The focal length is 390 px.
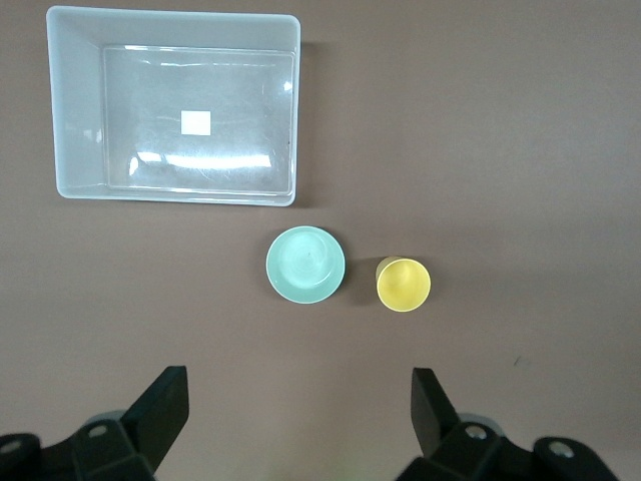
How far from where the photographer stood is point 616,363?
2.150 feet

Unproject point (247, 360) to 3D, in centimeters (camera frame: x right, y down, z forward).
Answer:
(-12.7, 19.4, 65.1)

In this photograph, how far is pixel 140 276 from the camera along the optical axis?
630 millimetres

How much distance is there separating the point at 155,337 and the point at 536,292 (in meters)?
0.636

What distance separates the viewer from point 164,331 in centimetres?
64.3

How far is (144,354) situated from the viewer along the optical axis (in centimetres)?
64.8

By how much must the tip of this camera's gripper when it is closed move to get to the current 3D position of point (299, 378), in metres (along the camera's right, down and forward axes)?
(-0.030, 0.163, 0.491)

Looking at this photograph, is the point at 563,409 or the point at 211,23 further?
the point at 563,409

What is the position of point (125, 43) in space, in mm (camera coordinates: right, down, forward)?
(-292, -297, 567)

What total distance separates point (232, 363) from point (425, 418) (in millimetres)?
572

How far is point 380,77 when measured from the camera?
59.0 cm

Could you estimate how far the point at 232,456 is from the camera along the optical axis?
67.4 centimetres

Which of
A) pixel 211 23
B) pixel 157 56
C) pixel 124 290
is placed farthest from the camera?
pixel 124 290

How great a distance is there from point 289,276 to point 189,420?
30.9 centimetres

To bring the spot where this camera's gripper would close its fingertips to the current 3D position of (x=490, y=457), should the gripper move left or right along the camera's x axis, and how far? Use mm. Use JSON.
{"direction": "right", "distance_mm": 52}

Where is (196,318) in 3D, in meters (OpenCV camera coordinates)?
(-0.210, 0.121, 0.640)

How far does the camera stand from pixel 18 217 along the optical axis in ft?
2.020

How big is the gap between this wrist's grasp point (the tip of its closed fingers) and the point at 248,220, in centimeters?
47.9

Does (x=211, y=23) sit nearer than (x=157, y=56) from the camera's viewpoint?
Yes

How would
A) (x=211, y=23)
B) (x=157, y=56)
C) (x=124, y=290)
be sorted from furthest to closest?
(x=124, y=290) > (x=157, y=56) > (x=211, y=23)

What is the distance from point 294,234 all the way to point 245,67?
265 millimetres

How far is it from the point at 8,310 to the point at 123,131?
0.355 metres

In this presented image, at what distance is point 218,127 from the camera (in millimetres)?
598

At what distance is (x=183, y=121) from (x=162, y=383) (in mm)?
544

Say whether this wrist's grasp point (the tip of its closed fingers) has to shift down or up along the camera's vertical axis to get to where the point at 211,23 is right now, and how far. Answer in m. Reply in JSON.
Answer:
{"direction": "up", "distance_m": 0.346}

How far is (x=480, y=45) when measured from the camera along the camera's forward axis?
585mm

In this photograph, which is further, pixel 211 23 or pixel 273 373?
pixel 273 373
